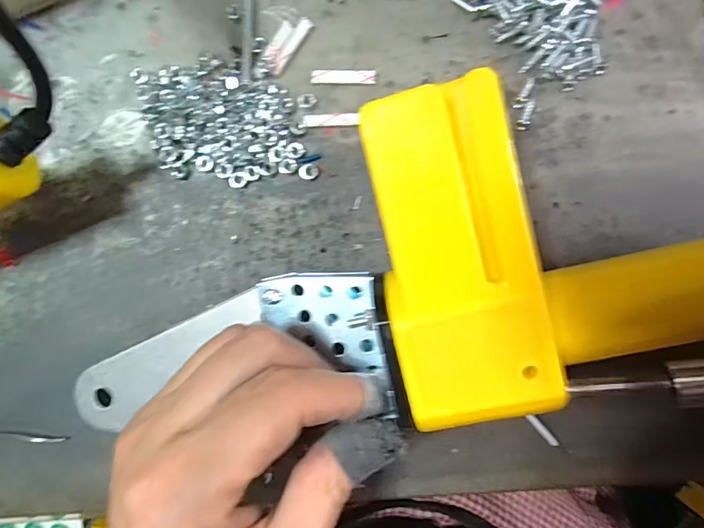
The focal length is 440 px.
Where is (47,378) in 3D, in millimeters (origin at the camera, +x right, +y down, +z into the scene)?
(-141, 53, 196)

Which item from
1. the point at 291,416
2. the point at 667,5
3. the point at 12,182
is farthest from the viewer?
the point at 667,5

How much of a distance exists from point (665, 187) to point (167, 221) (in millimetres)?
213

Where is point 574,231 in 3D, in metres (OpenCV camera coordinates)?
(0.093, -0.014, 0.191)

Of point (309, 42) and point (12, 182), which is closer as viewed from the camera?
point (12, 182)

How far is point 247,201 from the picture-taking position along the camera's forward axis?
19.3 cm

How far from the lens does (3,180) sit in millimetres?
143

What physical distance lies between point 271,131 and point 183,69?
0.159 ft

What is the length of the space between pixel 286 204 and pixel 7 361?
14.9cm

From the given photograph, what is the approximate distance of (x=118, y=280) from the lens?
0.642 ft

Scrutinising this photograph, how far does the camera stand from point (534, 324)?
0.137 m

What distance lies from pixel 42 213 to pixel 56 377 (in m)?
0.076

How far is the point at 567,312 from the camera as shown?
0.476 ft

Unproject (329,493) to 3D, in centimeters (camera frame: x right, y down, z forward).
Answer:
(-0.7, 7.1, 13.7)

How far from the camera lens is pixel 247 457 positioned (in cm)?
11.6

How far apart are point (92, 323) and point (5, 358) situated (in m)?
0.044

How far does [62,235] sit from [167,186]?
0.179 ft

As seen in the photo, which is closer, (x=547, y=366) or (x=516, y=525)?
(x=547, y=366)

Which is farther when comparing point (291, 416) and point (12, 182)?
point (12, 182)

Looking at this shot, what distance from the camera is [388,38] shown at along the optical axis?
0.634 ft

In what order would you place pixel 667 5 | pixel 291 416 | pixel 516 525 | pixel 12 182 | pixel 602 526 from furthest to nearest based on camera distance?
pixel 602 526 > pixel 516 525 > pixel 667 5 > pixel 12 182 > pixel 291 416

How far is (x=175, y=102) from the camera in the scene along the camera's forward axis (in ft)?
0.608

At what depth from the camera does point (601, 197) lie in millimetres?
191
